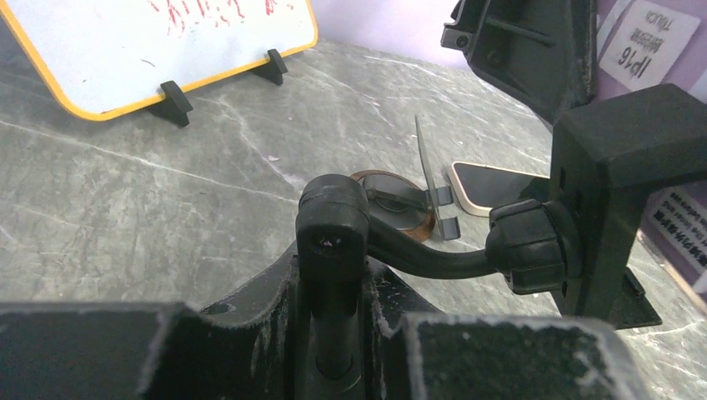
**How far is the spot at (179,27) from where the picture was taken?
1: 117.4 centimetres 2: 18.5 centimetres 3: 34.2 centimetres 4: 63.4 centimetres**
3

**Find which of the spot at (45,139) and the spot at (603,174) lies farther from the camera.
1: the spot at (45,139) 2: the spot at (603,174)**
1

**Is the spot at (691,228) nearer the camera than the spot at (49,275), or is it the reverse?
1: the spot at (691,228) 2: the spot at (49,275)**
1

**Measured from the camera, is the spot at (406,220) farther than the spot at (495,109)?
1: Yes 2: No**
2

**How far do you reckon the spot at (49,275) is from the spot at (603,174)?
1: 28.3 centimetres 2: 55.3 centimetres**
1

**How far apart, point to point, are the spot at (495,109) and the spot at (691,228)?
1: 21.8 centimetres 2: 14.1 centimetres 3: 33.6 centimetres 4: 51.9 centimetres**
4

